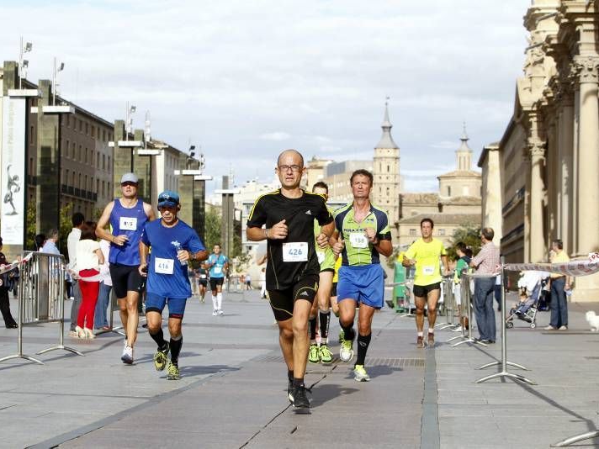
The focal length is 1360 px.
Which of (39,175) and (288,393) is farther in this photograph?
(39,175)

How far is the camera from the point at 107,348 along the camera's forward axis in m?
18.0

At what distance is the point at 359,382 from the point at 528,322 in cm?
1634

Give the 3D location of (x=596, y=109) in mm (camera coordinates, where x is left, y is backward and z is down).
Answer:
(-10597, -48366, -4092)

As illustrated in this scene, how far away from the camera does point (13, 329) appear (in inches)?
865

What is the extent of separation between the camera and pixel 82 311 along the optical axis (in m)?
20.2

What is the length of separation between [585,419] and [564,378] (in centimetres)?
391

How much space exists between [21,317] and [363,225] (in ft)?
13.6

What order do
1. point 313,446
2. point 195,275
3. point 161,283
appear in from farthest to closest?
point 195,275, point 161,283, point 313,446

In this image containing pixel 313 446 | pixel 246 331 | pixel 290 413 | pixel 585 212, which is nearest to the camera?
pixel 313 446

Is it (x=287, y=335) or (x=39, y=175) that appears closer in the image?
(x=287, y=335)

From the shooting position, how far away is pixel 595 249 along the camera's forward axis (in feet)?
157

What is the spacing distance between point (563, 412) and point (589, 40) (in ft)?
131

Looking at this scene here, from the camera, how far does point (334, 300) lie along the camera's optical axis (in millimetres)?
18362

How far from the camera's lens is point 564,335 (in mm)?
24415

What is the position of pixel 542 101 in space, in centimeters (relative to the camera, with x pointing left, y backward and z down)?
(-1329, -7432, -675)

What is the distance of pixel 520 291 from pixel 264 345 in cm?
1774

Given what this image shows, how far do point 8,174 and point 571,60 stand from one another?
24.1 meters

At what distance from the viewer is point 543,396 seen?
12050 mm

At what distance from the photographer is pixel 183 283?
13.3m

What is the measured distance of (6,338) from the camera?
1935 centimetres

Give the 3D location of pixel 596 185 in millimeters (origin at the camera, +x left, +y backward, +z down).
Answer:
(-10444, -47802, -1378)

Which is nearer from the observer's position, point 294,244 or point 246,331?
point 294,244
